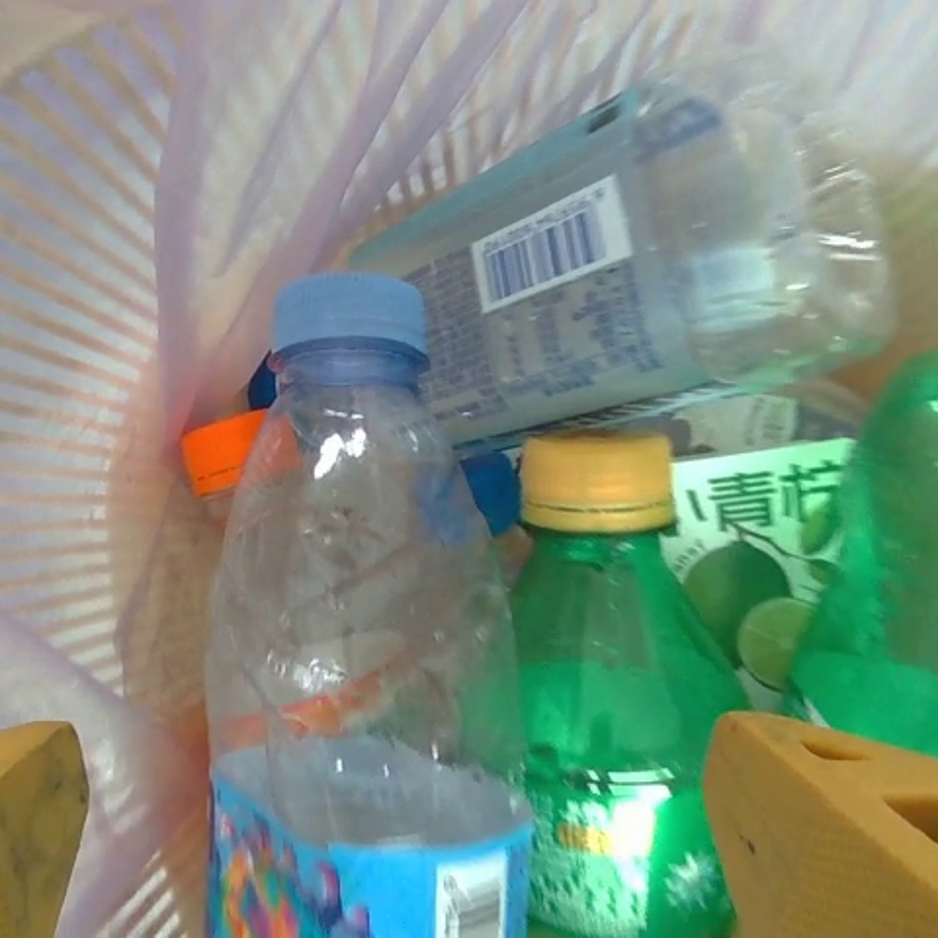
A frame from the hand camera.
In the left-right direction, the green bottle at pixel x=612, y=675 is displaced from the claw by 1.7 in right.
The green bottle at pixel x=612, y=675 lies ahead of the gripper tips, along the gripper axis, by 1.9 in.
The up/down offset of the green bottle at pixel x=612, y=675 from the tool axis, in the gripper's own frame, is 1.1 in down.
